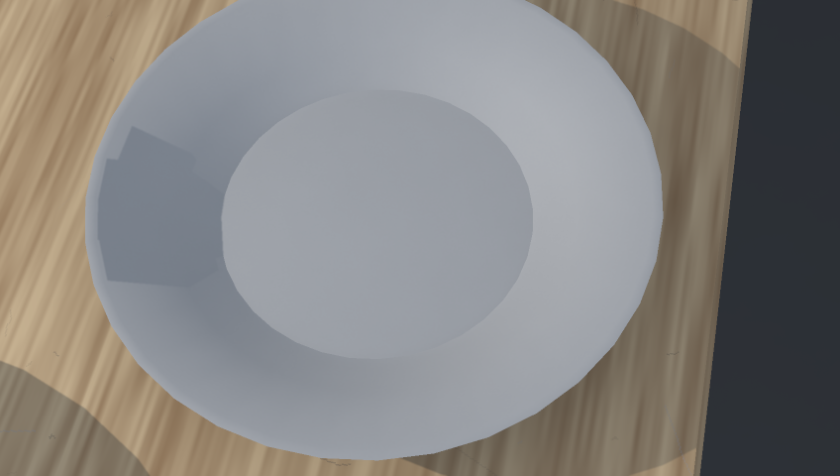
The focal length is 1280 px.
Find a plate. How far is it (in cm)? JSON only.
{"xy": [373, 220], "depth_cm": 39.9}
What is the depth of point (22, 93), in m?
0.433
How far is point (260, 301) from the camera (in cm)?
38.6
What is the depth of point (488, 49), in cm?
42.0
